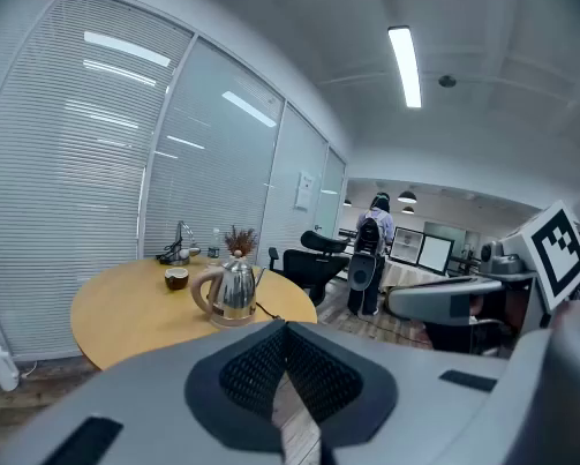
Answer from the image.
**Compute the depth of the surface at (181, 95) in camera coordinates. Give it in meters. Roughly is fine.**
0.89 m

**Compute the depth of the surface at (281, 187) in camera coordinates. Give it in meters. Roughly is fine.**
1.91 m

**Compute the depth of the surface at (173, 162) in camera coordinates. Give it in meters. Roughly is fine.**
0.99 m

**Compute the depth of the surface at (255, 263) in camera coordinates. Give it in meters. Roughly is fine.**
1.79 m

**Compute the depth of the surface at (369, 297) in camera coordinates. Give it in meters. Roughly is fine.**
2.09 m

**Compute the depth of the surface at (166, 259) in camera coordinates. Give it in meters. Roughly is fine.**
0.84 m

